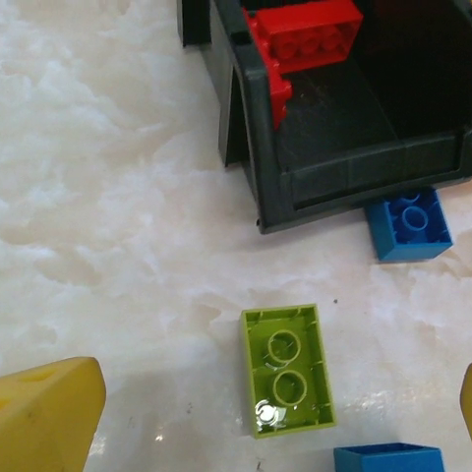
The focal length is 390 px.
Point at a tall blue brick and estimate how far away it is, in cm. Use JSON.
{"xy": [398, 456], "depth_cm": 13.8}
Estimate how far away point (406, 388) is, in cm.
18.0
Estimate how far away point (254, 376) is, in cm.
15.5
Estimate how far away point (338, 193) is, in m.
0.177
